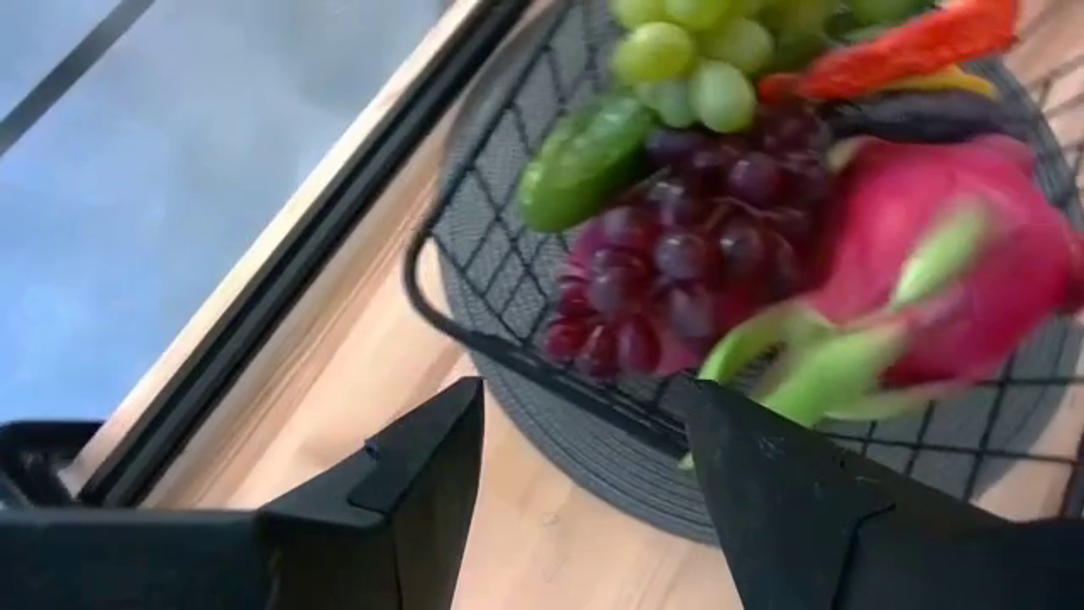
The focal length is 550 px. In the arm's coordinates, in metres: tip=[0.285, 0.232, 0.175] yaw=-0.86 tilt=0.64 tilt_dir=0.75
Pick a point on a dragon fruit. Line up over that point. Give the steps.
Dragon fruit: pixel (951, 265)
Where the gripper would land: (577, 447)
Offset right in the picture ~ 0.105 m
Offset up in the picture ~ 0.043 m
Picture right, in the arm's axes = (cos(yaw), sin(yaw)) = (cos(-0.86), sin(-0.86)) = (0.652, -0.758)
Picture up, in the arm's axes = (-sin(yaw), cos(yaw)) = (0.758, 0.652)
Move = offset right * picture right + offset up * picture up = 0.105 * (0.652, -0.758) + 0.043 * (0.758, 0.652) = (0.101, -0.052) m
Target = tip + move = (0.285, 0.232) + (0.101, -0.052) = (0.386, 0.180) m
Length of the move = sqrt(0.101**2 + (-0.052)**2) = 0.114 m
Already lined up (within 0.02 m)? 0.114 >= 0.02, so no
